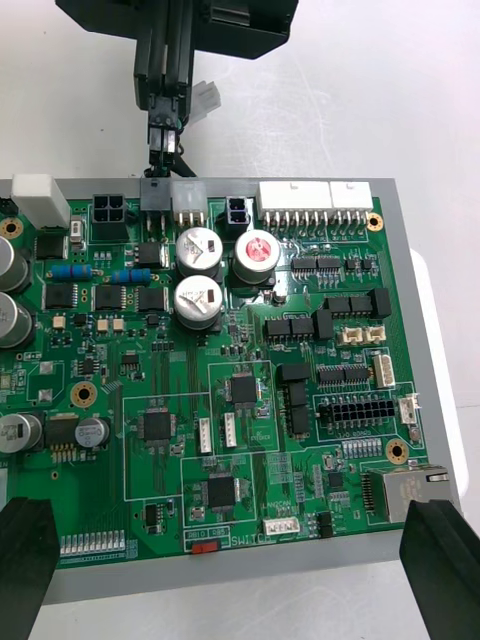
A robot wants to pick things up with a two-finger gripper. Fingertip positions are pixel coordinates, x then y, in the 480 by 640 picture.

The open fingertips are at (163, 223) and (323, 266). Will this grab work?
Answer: No

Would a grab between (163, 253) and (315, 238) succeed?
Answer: No

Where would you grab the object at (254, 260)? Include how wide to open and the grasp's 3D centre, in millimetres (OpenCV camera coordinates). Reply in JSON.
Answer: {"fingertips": [[200, 181], [291, 313]], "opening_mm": 68, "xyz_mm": [4, -31, 162]}

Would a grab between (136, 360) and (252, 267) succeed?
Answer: No

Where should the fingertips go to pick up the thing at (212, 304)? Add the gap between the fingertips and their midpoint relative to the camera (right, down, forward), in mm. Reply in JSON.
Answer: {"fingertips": [[195, 215], [197, 359]], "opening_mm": 60, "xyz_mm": [-15, -14, 155]}

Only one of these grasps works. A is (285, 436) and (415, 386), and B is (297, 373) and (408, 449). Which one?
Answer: A

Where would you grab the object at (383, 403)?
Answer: [[346, 373], [359, 450]]

